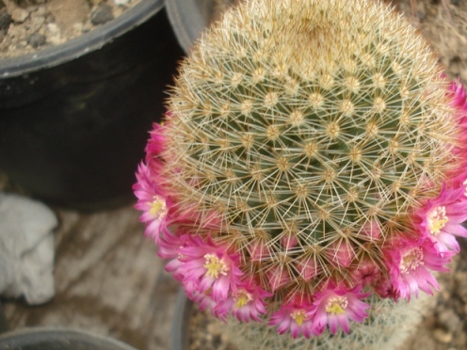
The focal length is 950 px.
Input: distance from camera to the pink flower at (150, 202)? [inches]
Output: 10.7 in.
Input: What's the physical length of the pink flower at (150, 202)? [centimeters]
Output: 2.2 cm.
